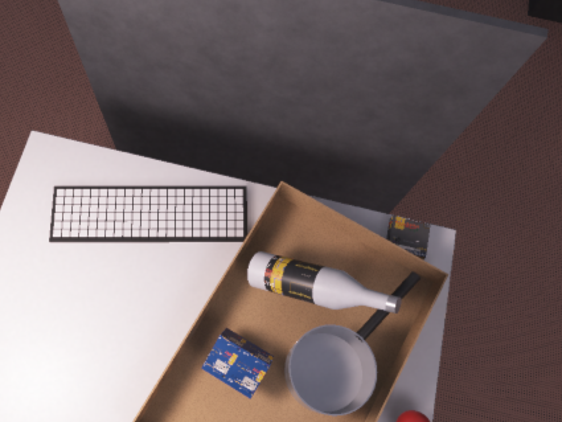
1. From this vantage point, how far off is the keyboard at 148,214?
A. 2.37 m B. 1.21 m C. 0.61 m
B.
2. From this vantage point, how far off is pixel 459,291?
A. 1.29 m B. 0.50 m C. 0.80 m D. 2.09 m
D.
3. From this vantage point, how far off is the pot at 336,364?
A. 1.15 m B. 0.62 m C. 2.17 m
A.
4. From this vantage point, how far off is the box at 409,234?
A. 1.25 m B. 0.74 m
A.
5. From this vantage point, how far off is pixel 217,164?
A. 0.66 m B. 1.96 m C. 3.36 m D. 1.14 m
B.
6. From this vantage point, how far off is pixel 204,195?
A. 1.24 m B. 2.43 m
A.
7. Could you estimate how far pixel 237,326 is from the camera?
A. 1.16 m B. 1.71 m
A.
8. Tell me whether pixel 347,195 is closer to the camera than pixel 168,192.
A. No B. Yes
A.
